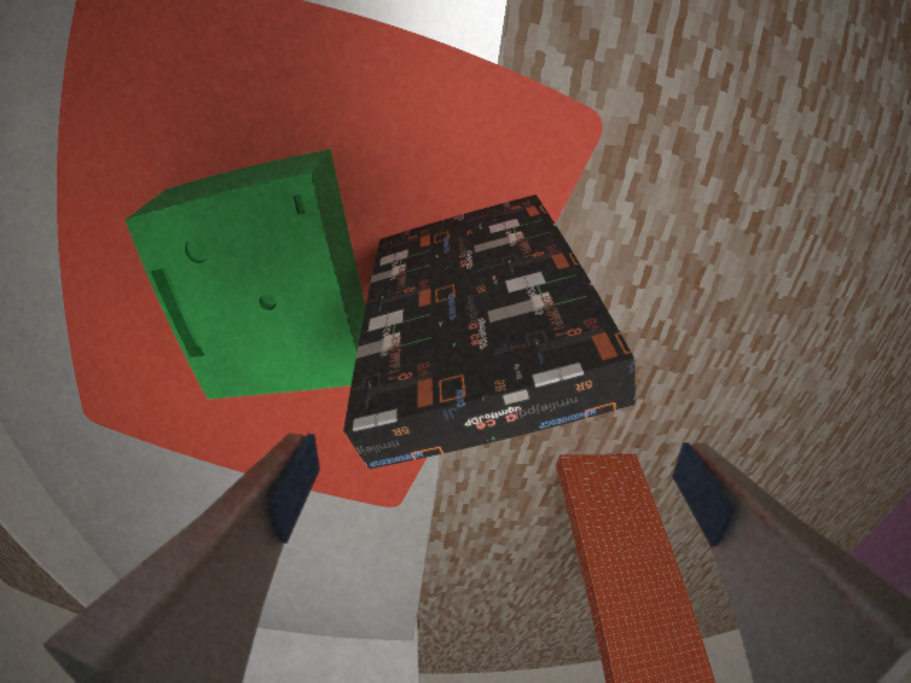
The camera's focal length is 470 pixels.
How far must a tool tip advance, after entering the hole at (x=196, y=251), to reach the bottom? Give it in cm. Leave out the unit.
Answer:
0.4
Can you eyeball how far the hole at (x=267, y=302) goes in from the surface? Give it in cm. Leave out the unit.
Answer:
0.7
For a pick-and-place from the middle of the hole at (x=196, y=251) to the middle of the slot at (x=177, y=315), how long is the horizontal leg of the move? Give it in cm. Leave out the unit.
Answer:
6.0
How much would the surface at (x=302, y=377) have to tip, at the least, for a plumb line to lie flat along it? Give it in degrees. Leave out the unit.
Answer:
90
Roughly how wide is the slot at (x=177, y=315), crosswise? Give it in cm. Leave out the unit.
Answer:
1.4
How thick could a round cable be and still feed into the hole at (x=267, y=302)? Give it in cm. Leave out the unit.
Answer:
1.3
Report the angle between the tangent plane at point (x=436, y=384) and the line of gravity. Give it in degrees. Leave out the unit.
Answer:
0
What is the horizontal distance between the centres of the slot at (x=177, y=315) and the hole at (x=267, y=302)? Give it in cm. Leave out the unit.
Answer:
7.7
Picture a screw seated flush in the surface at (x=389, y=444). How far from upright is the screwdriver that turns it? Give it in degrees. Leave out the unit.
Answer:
0
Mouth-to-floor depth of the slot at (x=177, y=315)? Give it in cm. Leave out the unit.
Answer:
1.5
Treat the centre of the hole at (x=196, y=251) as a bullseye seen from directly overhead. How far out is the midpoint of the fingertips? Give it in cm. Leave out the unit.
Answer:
17.9
